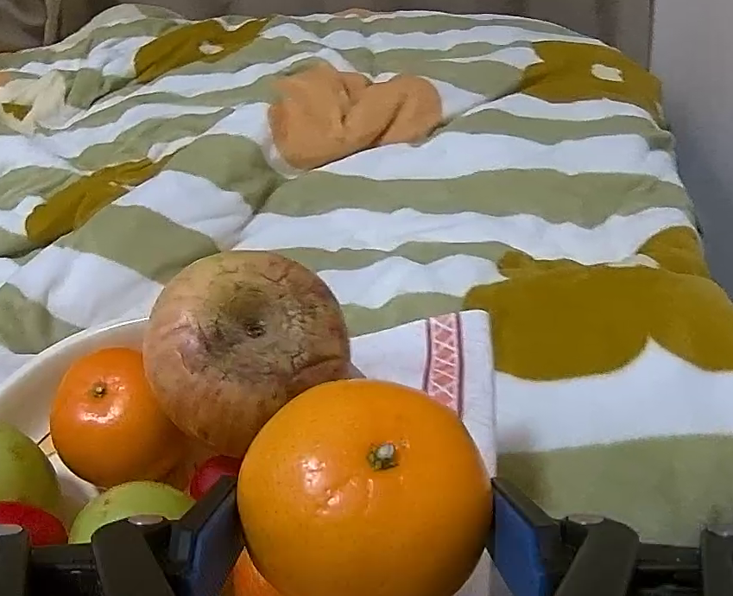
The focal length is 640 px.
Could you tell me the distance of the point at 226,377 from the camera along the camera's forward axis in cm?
19.4

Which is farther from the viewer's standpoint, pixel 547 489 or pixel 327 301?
pixel 547 489

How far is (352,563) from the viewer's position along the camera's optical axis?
0.109 m

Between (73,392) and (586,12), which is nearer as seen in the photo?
(73,392)

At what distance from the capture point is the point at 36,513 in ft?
0.615

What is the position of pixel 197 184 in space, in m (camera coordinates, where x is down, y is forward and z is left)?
(-0.124, 0.675, 0.181)

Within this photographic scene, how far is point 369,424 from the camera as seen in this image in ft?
0.399

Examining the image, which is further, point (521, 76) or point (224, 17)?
point (224, 17)

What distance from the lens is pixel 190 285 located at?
0.212 m

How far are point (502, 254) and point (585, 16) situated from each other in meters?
0.908

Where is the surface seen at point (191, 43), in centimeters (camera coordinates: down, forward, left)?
(-45.5, 105.9, 30.8)

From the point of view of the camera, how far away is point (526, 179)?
68.3cm

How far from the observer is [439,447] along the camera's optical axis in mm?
121

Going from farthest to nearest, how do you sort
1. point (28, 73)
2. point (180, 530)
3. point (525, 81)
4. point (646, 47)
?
point (646, 47) → point (28, 73) → point (525, 81) → point (180, 530)

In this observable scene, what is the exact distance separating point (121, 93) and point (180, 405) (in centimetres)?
93.9

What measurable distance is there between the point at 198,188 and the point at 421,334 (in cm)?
43.0

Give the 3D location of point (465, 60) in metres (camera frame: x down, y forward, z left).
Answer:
(-0.334, 0.860, -0.139)

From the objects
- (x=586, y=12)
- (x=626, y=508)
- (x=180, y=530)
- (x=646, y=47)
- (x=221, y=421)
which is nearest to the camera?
(x=180, y=530)

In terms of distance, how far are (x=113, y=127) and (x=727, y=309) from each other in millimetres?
812

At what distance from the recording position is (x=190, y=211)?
0.653 meters

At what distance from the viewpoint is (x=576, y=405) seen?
38.3 centimetres

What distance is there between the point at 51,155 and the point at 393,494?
33.68 inches
